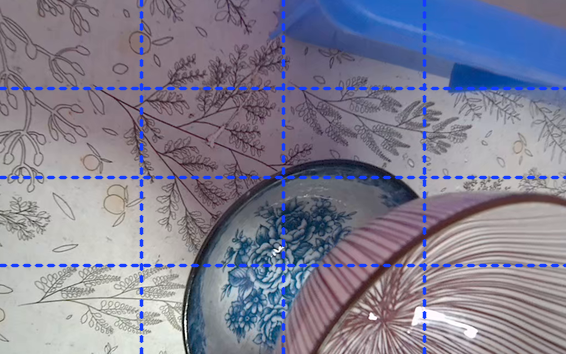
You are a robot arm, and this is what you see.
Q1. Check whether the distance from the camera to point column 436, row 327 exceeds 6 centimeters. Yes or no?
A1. yes

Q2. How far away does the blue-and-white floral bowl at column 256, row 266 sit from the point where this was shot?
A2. 18.9 centimeters

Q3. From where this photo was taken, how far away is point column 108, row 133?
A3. 17.2 centimeters

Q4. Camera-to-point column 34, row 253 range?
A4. 17.0 centimeters

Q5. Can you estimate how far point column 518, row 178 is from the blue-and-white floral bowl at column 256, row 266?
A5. 17.8 centimeters

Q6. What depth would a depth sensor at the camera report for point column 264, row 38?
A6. 18.6 centimeters

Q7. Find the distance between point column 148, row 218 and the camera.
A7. 18.2 centimeters

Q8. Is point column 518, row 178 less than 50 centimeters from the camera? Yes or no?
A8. yes

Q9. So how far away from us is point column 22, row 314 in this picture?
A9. 17.2 centimeters

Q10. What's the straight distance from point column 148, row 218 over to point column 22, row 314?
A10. 7.2 centimeters

